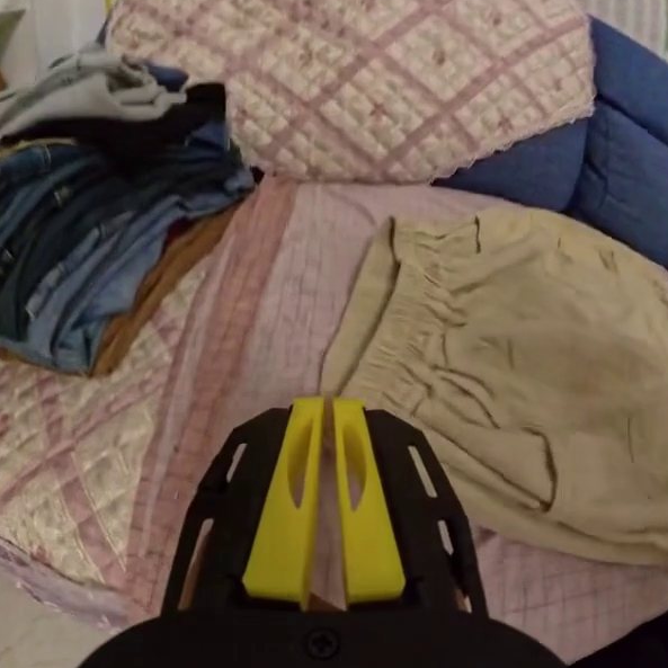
The point at (590, 291) vs the point at (74, 515), which is nearer the lens?
The point at (74, 515)

closest to cam between the point at (434, 266) and the point at (562, 226)?
The point at (434, 266)

please estimate depth for the point at (550, 604)
Give it in cm. A rough figure will do.
24 centimetres

From the camera, how far is the point at (148, 161), in cm? A rough figure will do.
52 centimetres

